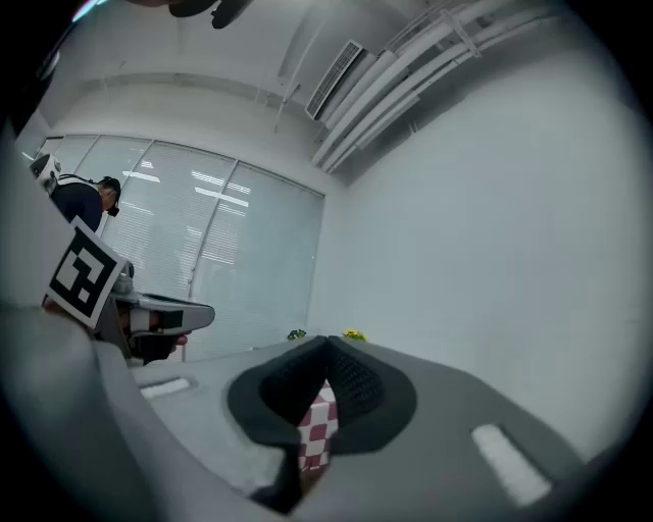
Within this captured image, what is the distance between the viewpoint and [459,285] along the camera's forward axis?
0.637 meters

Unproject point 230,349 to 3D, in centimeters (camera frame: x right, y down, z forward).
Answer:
(-82.8, 75.2, 107.4)

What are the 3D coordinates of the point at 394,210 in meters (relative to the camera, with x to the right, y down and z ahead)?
(0.542, -0.410, 1.169)

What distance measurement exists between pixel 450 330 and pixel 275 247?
146.7 centimetres

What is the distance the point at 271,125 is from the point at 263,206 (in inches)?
48.55

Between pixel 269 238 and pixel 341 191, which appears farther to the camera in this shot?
pixel 341 191

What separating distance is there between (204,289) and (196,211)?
688 mm

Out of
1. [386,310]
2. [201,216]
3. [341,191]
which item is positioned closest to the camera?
[386,310]

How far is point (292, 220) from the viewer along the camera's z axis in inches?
61.62

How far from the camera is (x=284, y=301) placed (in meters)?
1.396

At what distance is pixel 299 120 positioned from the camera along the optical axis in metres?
1.806

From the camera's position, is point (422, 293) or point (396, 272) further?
point (396, 272)

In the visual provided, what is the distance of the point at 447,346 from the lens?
60.2 cm

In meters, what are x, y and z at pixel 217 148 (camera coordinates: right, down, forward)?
(-1.172, -1.200, 1.219)

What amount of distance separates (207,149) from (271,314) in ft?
5.944

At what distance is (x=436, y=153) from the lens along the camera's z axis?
2.861ft

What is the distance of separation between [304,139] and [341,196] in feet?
3.204

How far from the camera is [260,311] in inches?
50.09

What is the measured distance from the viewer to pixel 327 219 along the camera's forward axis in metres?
1.764

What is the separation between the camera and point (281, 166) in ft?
5.131

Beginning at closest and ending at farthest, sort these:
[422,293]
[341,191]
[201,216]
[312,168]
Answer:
[422,293]
[201,216]
[312,168]
[341,191]

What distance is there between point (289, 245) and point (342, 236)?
639 millimetres
